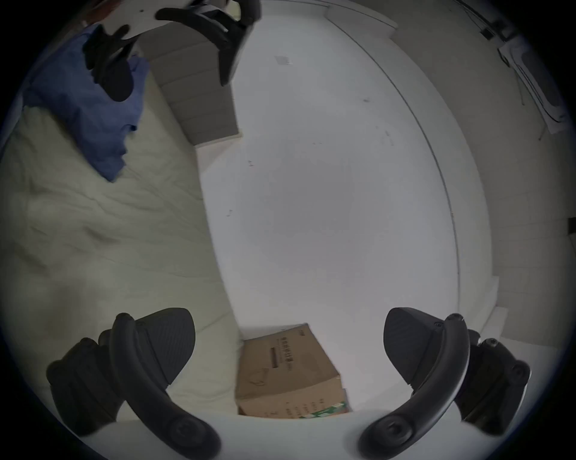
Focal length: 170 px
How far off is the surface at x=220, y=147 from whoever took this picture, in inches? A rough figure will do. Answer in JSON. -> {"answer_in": 45}
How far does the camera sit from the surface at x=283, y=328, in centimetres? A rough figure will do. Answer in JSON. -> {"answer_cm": 114}
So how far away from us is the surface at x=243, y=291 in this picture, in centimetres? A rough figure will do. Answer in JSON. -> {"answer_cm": 111}
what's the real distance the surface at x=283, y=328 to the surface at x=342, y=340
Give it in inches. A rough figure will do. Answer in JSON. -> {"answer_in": 21}
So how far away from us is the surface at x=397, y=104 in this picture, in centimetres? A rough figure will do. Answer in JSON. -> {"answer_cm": 149}
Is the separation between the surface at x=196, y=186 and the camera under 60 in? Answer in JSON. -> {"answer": true}
